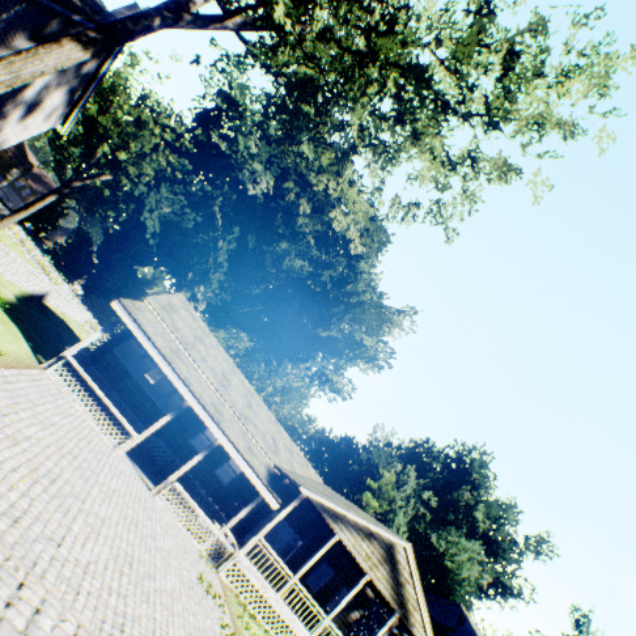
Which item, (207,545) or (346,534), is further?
(346,534)

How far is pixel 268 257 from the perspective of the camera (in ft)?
147

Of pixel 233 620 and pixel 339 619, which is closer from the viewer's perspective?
pixel 233 620

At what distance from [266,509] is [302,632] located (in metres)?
5.58

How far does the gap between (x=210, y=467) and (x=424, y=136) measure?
17.6 m

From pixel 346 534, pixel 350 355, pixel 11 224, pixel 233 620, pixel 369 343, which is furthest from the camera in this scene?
pixel 350 355

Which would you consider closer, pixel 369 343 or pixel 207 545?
pixel 207 545

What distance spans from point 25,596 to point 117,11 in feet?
77.8

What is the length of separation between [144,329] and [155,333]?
1.33 meters

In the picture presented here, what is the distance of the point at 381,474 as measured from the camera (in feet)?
163

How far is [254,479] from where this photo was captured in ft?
54.3

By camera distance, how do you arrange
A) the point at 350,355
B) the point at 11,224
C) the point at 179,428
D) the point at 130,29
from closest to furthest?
the point at 130,29 → the point at 179,428 → the point at 11,224 → the point at 350,355

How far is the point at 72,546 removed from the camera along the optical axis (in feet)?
24.1

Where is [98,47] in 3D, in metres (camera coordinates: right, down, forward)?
(-5.25, -6.43, 10.89)

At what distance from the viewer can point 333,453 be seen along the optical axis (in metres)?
56.9

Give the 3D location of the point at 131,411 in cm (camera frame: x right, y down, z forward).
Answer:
(-841, 430, 1896)

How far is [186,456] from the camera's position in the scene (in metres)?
20.5

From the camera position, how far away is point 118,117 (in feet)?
127

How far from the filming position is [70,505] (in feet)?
27.9

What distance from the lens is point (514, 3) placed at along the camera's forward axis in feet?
42.6

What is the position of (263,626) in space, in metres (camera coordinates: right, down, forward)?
(-2.20, 12.47, 15.99)

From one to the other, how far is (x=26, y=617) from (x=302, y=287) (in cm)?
4760

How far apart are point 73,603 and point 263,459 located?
14.4 metres
